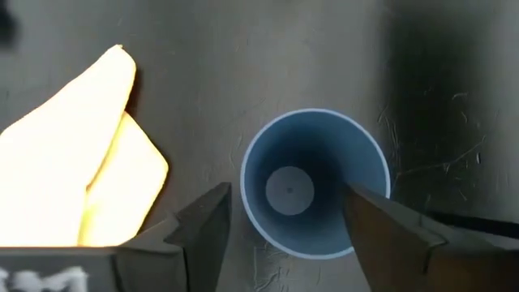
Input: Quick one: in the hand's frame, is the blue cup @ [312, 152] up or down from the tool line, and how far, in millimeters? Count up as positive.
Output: -28
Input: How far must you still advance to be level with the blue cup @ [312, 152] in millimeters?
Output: 113
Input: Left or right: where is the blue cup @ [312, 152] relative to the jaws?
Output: right
